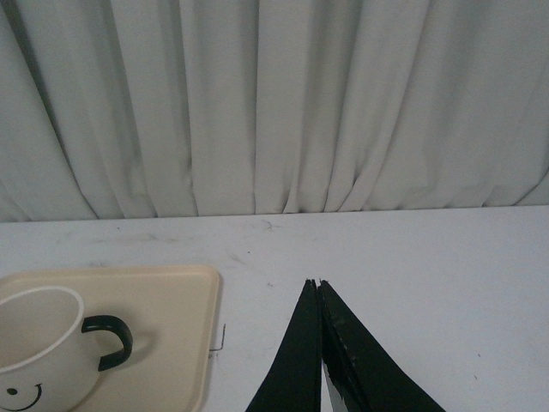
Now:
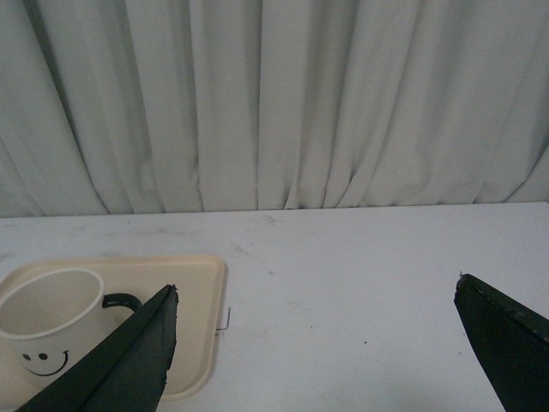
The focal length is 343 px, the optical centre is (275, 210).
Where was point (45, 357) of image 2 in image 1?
[15, 392]
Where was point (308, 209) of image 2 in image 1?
[308, 214]
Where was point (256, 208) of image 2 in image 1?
[254, 212]
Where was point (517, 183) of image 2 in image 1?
[530, 185]
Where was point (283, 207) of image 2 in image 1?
[282, 211]
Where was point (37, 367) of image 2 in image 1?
[6, 403]
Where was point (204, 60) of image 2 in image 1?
[196, 55]
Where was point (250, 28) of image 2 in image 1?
[246, 20]
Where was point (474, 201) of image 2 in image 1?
[484, 204]
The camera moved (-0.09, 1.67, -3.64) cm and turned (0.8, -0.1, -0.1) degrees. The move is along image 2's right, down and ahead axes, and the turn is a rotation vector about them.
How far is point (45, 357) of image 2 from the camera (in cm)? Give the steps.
In image 1: (15, 392)
Lens distortion: small
Corrected for the turn = (15, 392) rotated by (-0.8, 0.1, 0.1) degrees = (14, 397)
Disparity in y = 397 - 357 = 40 px
Pixels from centre = 397 - 210 = 187 px
Depth = (focal length × move down - pixels from centre × move ahead) / disparity = (343 × 1.67 - 187 × (-3.64)) / 40 = (572.81 - (-680.68)) / 40 = 1253.49 / 40 = 31.3 cm
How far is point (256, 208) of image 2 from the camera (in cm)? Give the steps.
In image 1: (254, 212)
Lens distortion: small
Corrected for the turn = (254, 212) rotated by (-0.8, 0.1, 0.1) degrees = (255, 217)
Disparity in y = 217 - 208 = 9 px, too small to triangulate
Depth by eye ≈ 65.6 cm
